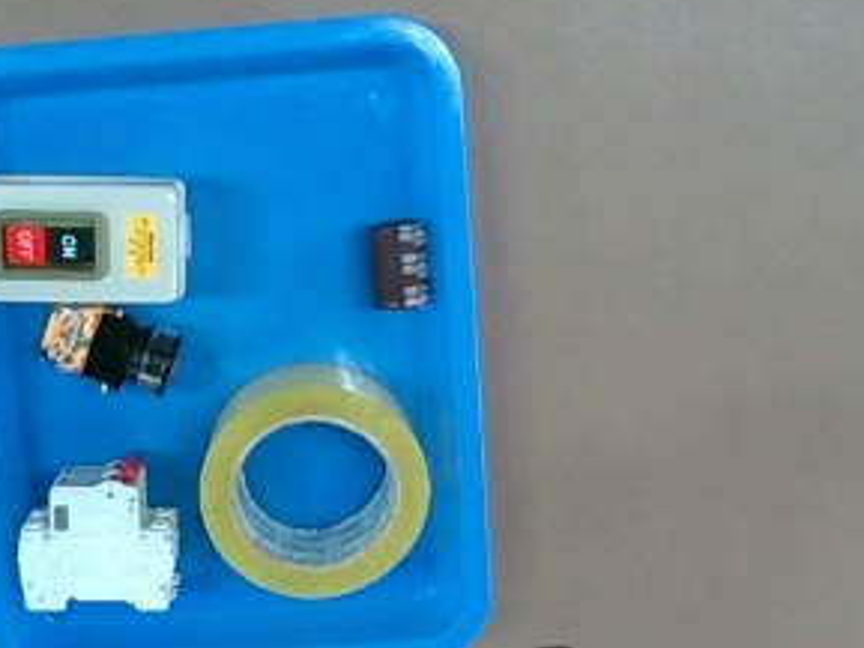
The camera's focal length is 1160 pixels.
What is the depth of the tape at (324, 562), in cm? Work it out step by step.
True size ≈ 11.6 cm
Edge pixels: (315, 365), (315, 598)
Size in pixels = 598 − 365 = 233 px
Depth = focal length × true size ÷ size in pixels = 1160 × 11.6 ÷ 233 = 57.8 cm
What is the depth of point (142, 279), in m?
0.546
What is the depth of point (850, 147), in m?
0.589
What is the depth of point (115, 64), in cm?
56.0
